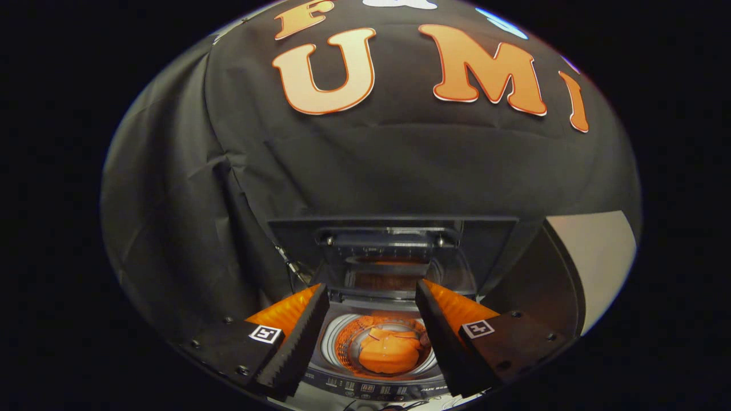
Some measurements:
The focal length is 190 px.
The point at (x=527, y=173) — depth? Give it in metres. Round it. Estimated at 0.44 metres.
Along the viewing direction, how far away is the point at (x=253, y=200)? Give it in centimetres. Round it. 62 centimetres from the camera.
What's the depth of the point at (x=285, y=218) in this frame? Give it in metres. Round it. About 0.26 metres from the camera.
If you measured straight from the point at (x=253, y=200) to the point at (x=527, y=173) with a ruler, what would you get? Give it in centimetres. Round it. Straight line: 98 centimetres.
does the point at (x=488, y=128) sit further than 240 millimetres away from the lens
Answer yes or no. yes
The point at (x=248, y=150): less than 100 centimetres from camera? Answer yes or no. yes
